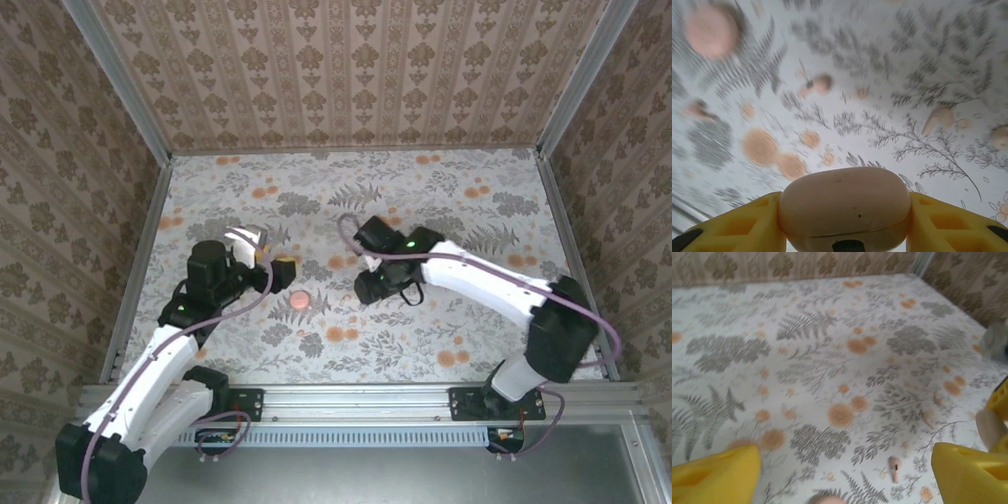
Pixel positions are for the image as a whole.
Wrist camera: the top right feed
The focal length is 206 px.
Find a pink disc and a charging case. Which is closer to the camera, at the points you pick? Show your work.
Pink disc: at (711, 31), depth ≈ 18.7 cm
Charging case: at (842, 197), depth ≈ 7.5 cm
Comparison: 7.5 < 18.7
Answer: charging case
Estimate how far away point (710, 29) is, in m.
0.19
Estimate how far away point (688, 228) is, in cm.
25.5
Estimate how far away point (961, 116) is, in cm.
18.6
